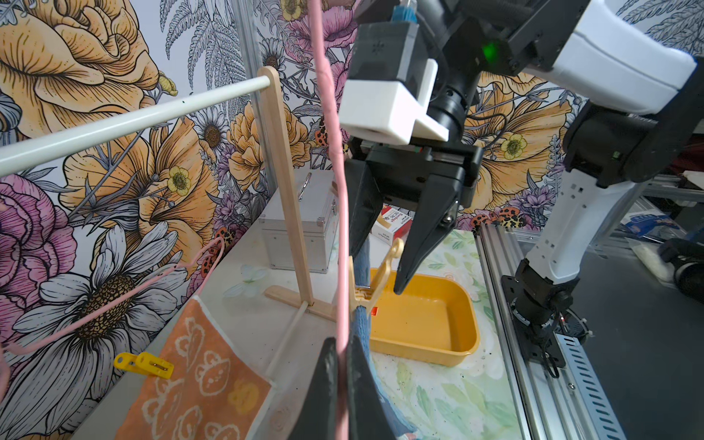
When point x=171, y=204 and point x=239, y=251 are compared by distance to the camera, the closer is point x=171, y=204.
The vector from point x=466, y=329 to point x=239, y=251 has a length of 61.4 centimeters.
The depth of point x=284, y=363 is 48.4 centimeters.
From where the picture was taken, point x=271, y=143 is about 36.3 centimeters away.
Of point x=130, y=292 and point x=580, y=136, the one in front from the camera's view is point x=580, y=136.
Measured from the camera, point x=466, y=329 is 49.3 centimeters away.
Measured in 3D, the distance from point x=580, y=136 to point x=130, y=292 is 77.8 centimeters.
